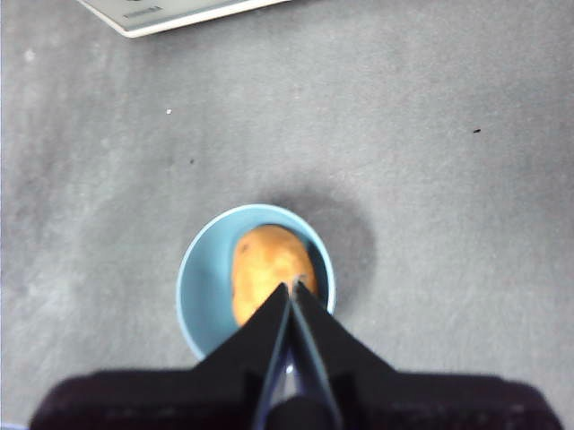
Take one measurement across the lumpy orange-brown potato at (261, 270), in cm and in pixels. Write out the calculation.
Physical size ≈ 5.6 cm
Opposite edges: (232, 283), (306, 252)
Apparent size = √((306 - 232)² + (283 - 252)²) = 80 px
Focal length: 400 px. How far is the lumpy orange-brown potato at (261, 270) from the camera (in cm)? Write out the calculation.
Depth = focal length × physical size / apparent size = 400 × 5.6 / 80 = 28.0 cm
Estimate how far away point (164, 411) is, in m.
0.053
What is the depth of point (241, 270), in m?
0.283
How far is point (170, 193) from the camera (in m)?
0.386
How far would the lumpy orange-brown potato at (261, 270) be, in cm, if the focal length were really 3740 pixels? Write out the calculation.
Depth = focal length × physical size / apparent size = 3740 × 5.6 / 80 = 261.8 cm
